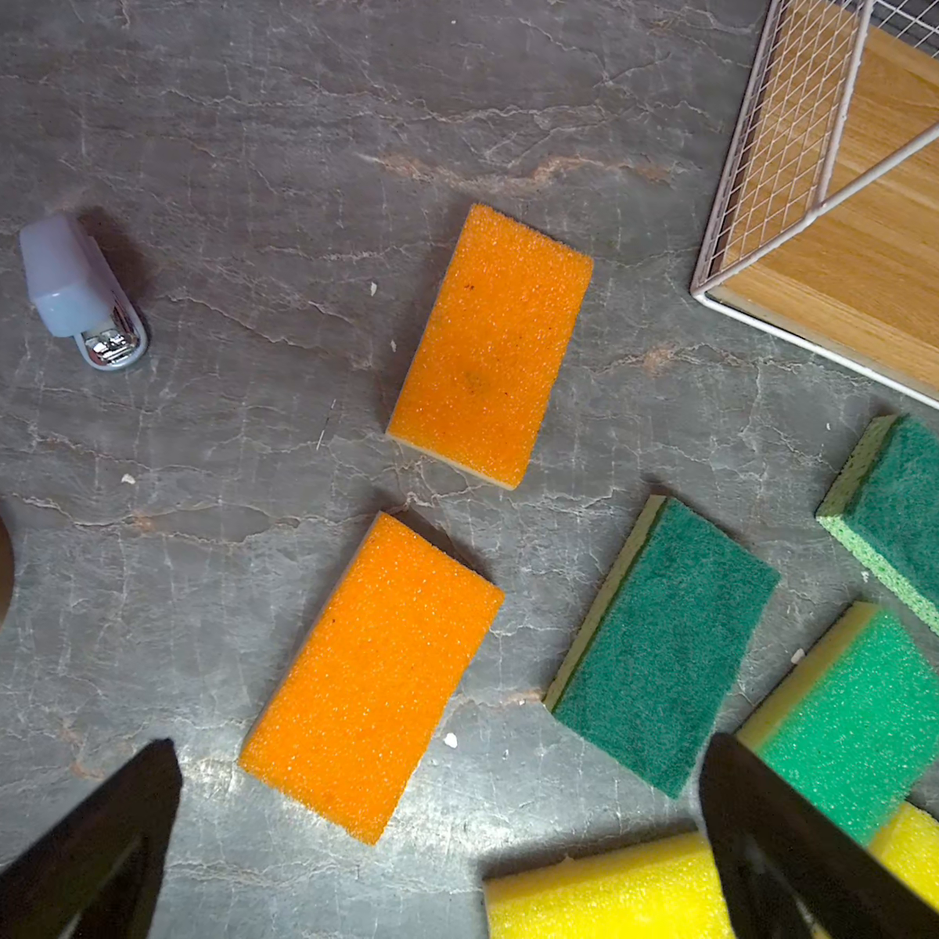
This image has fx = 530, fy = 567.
Which border of the frame, right or left, lies furthest from the dark green sponge located at (912, 513)? left
If the orange sponge located at (338, 741) got shoved away from the dark green sponge located at (912, 513), would it move to the right from the camera's view? no
